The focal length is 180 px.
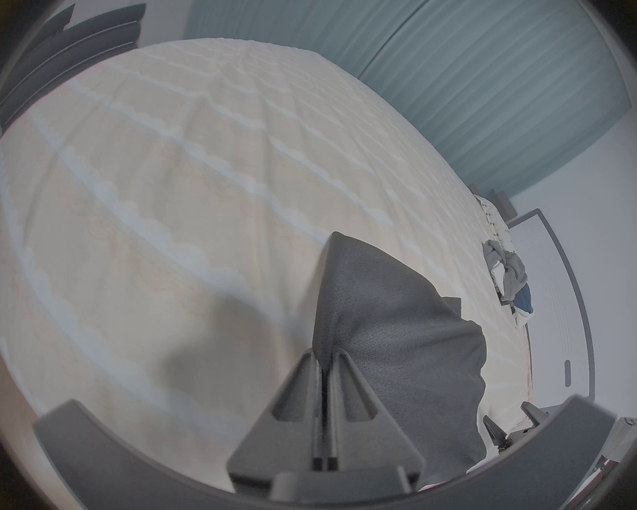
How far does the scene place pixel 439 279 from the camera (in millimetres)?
236

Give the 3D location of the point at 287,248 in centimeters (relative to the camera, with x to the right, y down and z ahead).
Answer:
(-2.3, -0.5, 13.4)

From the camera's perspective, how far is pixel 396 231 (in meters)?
0.221

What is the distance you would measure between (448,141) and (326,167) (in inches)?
61.21

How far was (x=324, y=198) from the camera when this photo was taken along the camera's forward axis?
6.98 inches

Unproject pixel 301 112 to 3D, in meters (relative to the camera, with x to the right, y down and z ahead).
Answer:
(-0.027, -0.219, 0.235)

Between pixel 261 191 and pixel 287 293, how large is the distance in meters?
0.086

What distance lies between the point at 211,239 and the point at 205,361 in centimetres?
7.4

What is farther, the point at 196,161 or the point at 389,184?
the point at 389,184

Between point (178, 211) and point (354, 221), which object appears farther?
point (354, 221)

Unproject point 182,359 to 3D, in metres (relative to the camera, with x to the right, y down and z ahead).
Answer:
(-0.072, 0.054, 0.074)

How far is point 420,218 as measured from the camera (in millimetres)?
278

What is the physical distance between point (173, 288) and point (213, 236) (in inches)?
1.60

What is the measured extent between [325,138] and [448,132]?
1484 mm

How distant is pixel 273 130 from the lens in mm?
183

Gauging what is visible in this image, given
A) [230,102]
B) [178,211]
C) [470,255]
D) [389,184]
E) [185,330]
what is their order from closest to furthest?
[185,330]
[178,211]
[230,102]
[389,184]
[470,255]

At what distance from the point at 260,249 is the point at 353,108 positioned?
1.505 ft

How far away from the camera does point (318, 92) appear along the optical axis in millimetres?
314

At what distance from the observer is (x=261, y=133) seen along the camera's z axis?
0.171 metres

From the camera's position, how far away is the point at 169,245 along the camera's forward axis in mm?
93

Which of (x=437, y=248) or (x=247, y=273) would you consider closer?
(x=247, y=273)

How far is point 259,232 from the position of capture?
0.128m

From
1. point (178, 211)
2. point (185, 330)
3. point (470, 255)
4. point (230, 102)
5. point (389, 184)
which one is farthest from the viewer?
point (470, 255)
